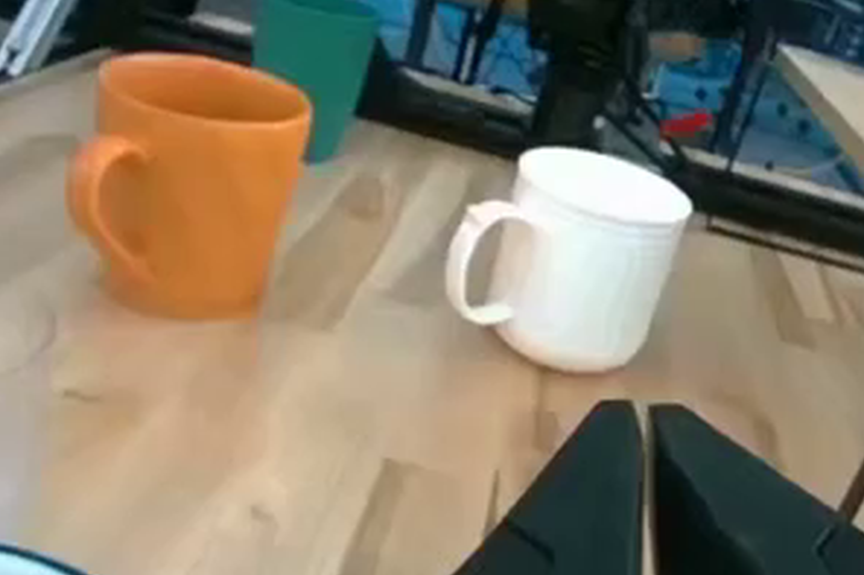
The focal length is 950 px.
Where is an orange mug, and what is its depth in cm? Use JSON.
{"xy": [185, 170], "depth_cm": 37.7}
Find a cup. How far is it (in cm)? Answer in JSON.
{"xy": [316, 24], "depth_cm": 57.5}
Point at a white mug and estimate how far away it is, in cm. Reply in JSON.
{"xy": [599, 214], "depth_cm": 42.0}
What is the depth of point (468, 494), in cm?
36.2
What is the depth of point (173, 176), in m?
0.377
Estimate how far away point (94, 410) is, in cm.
34.6
